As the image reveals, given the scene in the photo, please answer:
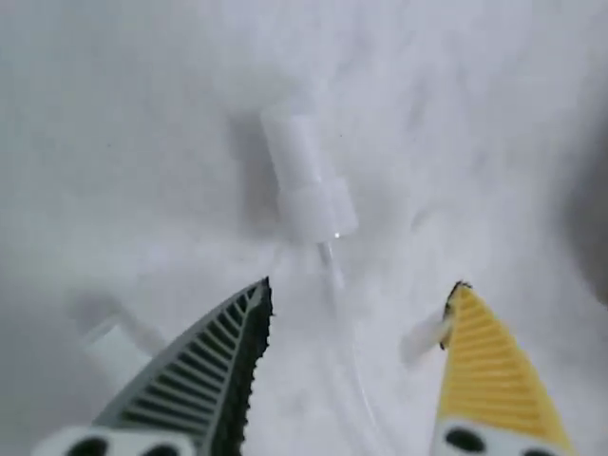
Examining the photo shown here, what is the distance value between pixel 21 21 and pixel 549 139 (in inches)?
6.36

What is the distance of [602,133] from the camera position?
0.13 meters

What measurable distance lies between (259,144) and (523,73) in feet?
0.27

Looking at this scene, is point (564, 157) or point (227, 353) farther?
point (564, 157)

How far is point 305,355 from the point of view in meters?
0.15

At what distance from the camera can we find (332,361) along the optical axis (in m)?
0.15

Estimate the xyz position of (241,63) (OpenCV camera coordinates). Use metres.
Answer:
(-0.016, -0.048, 0.128)

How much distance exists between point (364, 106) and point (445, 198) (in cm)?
3.8

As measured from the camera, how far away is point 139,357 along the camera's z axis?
149mm

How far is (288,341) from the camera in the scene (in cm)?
14.9

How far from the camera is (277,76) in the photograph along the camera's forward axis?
12.9 cm

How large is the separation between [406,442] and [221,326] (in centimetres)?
9.6

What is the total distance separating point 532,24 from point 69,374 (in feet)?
0.61

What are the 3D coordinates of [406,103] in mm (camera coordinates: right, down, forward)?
(34, -37, 131)

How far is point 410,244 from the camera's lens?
139mm

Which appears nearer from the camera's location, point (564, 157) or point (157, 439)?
point (157, 439)

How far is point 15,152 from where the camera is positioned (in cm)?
13.4

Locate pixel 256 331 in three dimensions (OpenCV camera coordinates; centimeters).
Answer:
(-1.0, 2.7, 11.0)

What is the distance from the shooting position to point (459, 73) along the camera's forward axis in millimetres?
129

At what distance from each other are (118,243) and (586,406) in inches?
6.85
